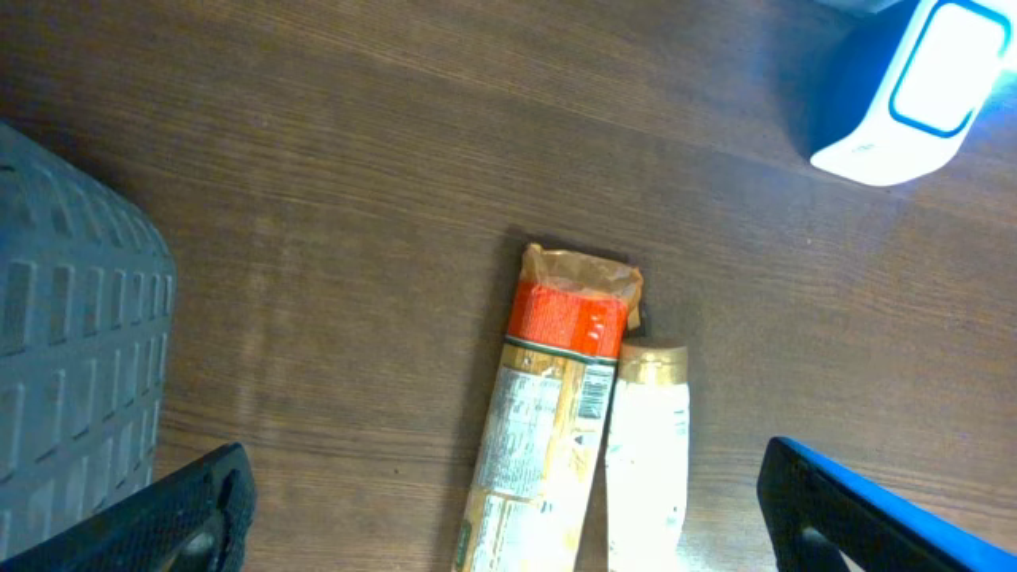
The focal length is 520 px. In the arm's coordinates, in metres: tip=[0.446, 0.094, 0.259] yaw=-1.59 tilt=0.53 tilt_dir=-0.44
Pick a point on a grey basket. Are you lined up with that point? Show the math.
Grey basket: pixel (86, 261)
Where the gripper would land: (418, 343)
Offset right in the picture ≈ -0.130 m
Offset up in the picture ≈ 0.044 m
Picture right, in the arm's axes = (cos(yaw), sin(yaw)) = (cos(-1.59), sin(-1.59)) = (-0.019, -1.000)
Picture up, in the arm's axes = (-sin(yaw), cos(yaw)) = (1.000, -0.019)
Move = offset right · picture right + offset up · picture up = -0.130 · (-0.019, -1.000) + 0.044 · (1.000, -0.019) = (0.046, 0.129) m
Target = tip + move = (0.446, 0.094) + (0.046, 0.129) = (0.492, 0.223) m
Length of the move = √(0.046² + 0.129²) = 0.137 m
Lined up (within 0.02 m)? 0.137 ≥ 0.02, so no
